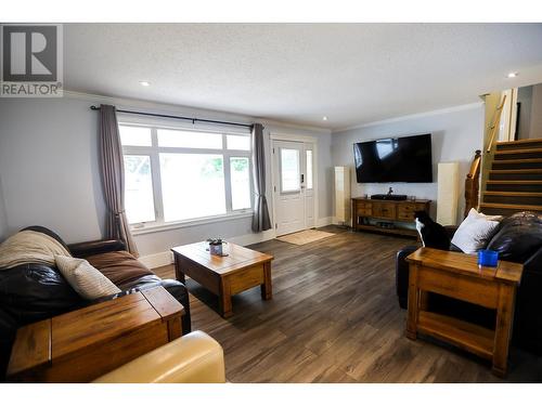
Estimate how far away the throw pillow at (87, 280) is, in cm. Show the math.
Edges: (57, 255), (106, 297)
Real size ≈ 38.9 cm
Size in the image = √((106 - 57)² + (297 - 255)²) = 65 px
Focal length ≈ 240 px
Depth = focal length × real size / size in the image = 240 × 38.9 / 65 = 143.6 cm
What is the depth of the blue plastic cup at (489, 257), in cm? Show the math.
Edges: (477, 258), (498, 258)
Real size ≈ 12.9 cm
Size in the image = 498 - 477 = 21 px
Depth = focal length × real size / size in the image = 240 × 12.9 / 21 = 147.4 cm
